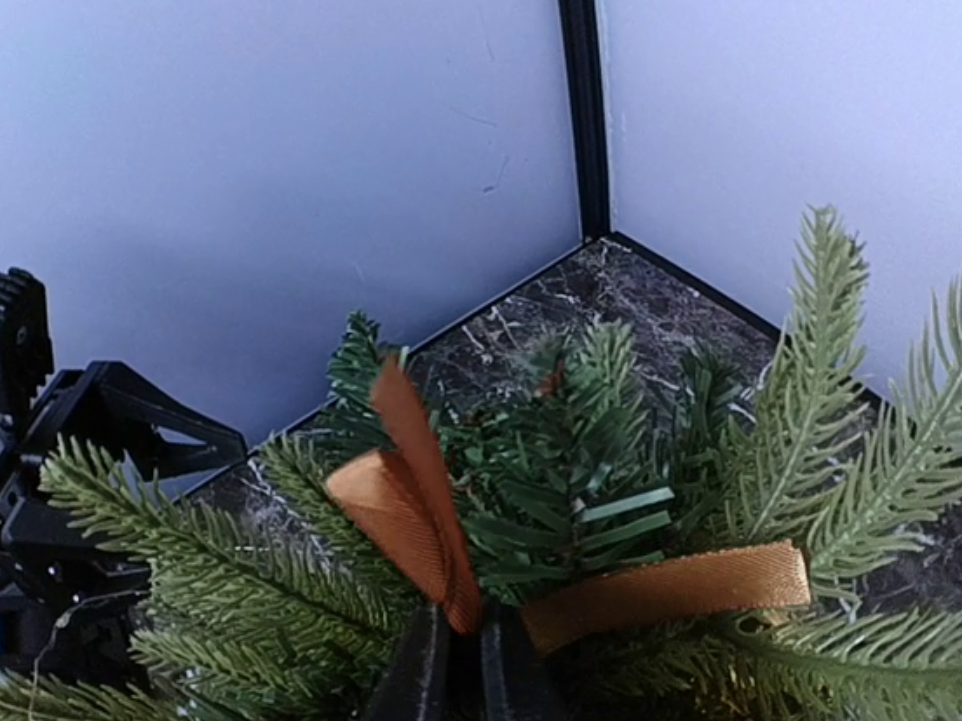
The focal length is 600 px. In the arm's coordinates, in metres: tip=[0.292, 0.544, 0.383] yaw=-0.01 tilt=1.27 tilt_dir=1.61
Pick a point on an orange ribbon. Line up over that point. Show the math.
Orange ribbon: pixel (396, 495)
Going straight down, the gripper lands at: (465, 629)
Gap right in the picture: about -0.004 m
Gap up in the picture: about 0.008 m
Picture right, in the arm's axes = (cos(yaw), sin(yaw)) = (cos(-0.01), sin(-0.01)) = (1.000, -0.010)
Picture up, in the arm's axes = (-sin(yaw), cos(yaw)) = (0.010, 1.000)
Move = gap right * picture right + gap up * picture up = -0.004 * (1.000, -0.010) + 0.008 * (0.010, 1.000) = (-0.004, 0.008) m
New position = tip + move = (0.292, 0.544) + (-0.004, 0.008) = (0.288, 0.552) m
Distance to move = sqrt((-0.004)^2 + 0.008^2) = 0.009 m
Lined up to begin with (within 0.02 m)? 0.009 < 0.02, so yes
